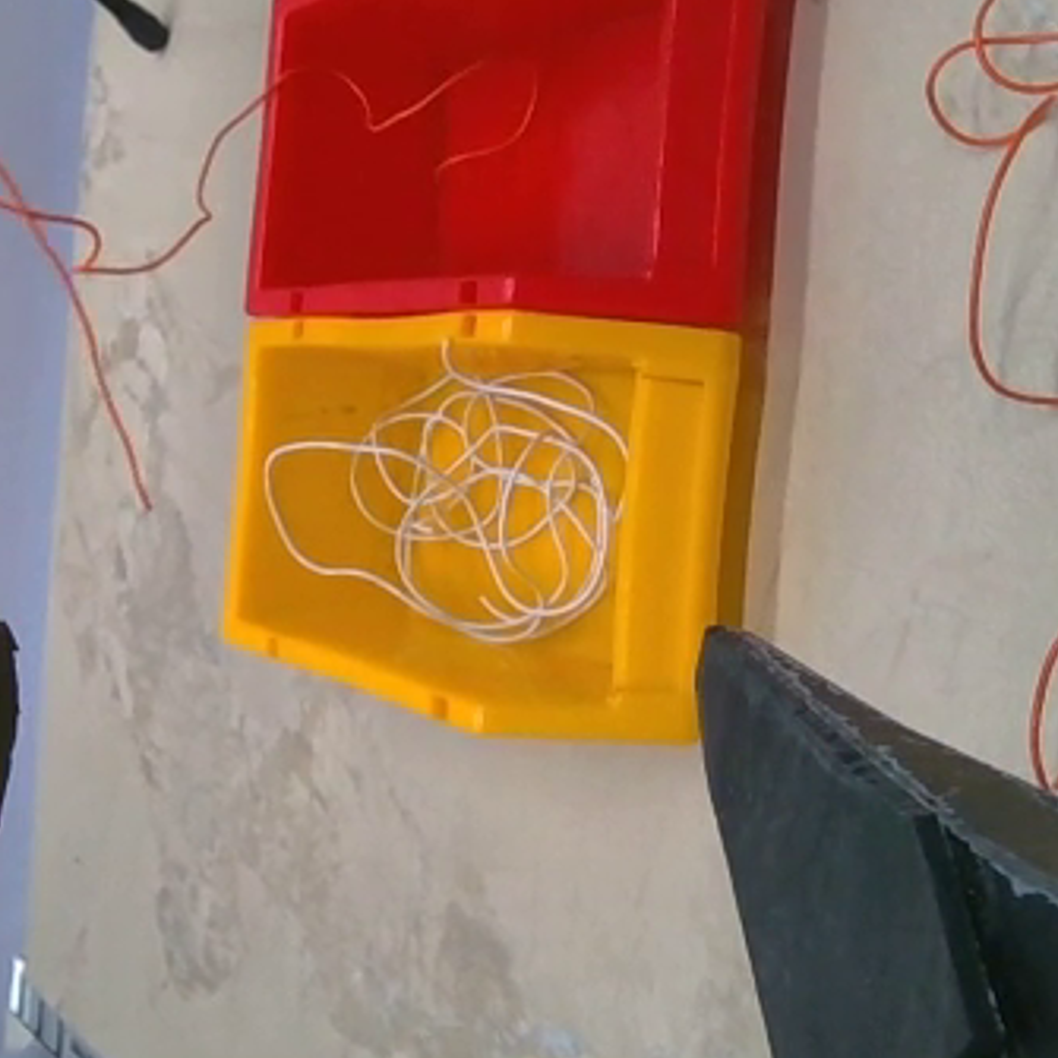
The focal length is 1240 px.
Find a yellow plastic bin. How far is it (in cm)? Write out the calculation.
Position in the image: (607, 677)
Endpoints: (469, 726), (504, 314)
Size in pixels = √((504 - 469)² + (726 - 314)²) = 413 px
Physical size ≈ 11.8 cm
Distance = focal length · physical size / size in pixels = 1240 · 11.8 / 413 = 35.4 cm
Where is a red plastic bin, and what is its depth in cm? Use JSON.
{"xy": [601, 20], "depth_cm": 42.2}
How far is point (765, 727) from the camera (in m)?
0.124
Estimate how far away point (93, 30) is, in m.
0.754
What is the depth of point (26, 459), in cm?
78.7
